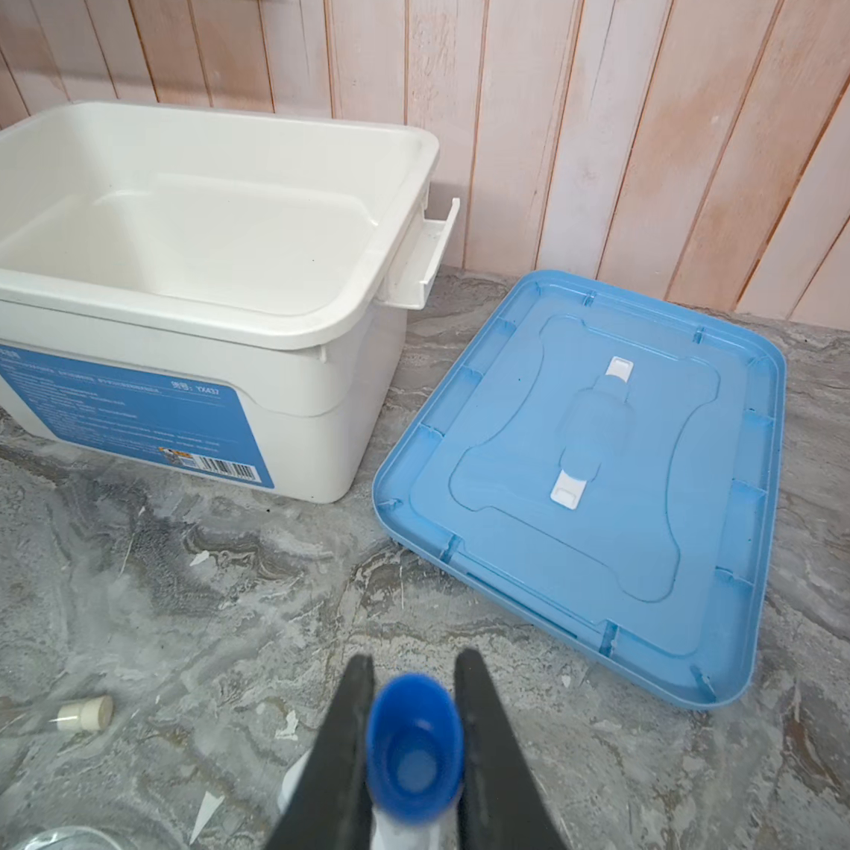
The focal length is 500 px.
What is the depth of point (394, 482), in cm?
36.4
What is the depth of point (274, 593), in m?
0.317
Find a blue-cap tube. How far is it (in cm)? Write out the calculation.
Pixel: (411, 746)
Endpoints: (366, 761), (464, 761)
Apparent size = 464 - 366 = 98 px
True size ≈ 1.3 cm
Depth = focal length × true size / apparent size = 500 × 1.3 / 98 = 6.6 cm
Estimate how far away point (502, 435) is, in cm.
39.1
